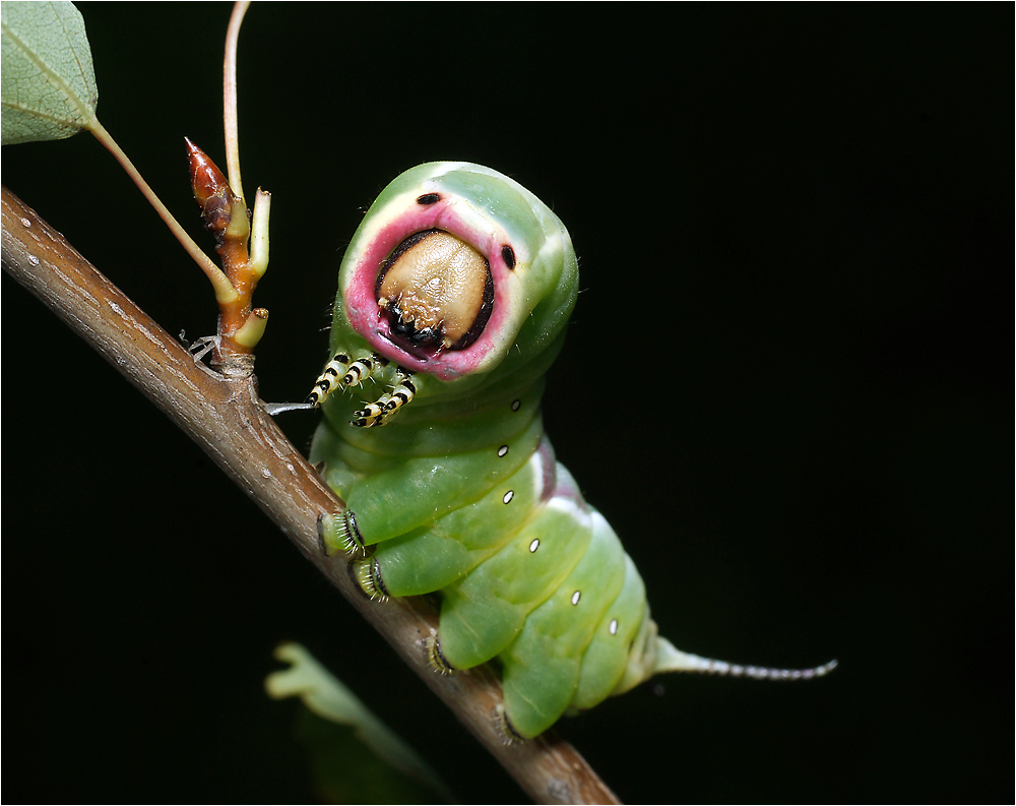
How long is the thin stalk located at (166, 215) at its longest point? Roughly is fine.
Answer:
roughly 11 millimeters
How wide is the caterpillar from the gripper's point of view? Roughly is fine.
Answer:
roughly 12 millimeters
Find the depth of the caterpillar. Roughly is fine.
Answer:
roughly 78 millimeters
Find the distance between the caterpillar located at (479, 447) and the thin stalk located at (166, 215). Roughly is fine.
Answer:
roughly 22 millimeters
